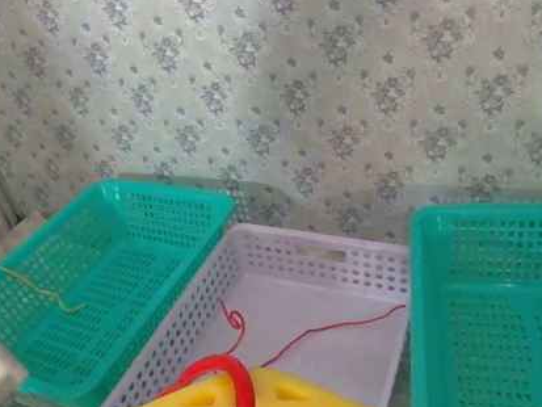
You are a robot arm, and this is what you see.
Operator: Tell me the distance from the viewpoint to the surface at 239,166.
Robot: Close to 0.757 metres.
Operator: Tell me the distance from the viewpoint to the surface at 429,323.
Robot: Close to 0.523 metres.
Operator: Tell me the distance from the viewpoint to the surface at 381,183.
Robot: Close to 0.701 metres.
Operator: Tell me the distance from the viewpoint to the surface at 83,67.
Robot: Close to 0.738 metres.
Operator: Tell me the distance from the viewpoint to the surface at 114,286.
Robot: Close to 0.747 metres.
Operator: Tell me the distance from the viewpoint to the surface at 532,171.
Robot: Close to 0.630 metres.
